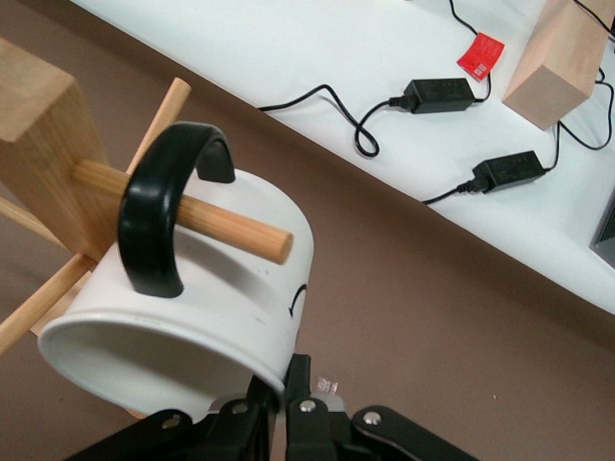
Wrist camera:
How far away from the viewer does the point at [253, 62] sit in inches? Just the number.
22.0
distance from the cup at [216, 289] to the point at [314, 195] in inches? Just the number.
15.0
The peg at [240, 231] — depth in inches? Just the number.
4.2
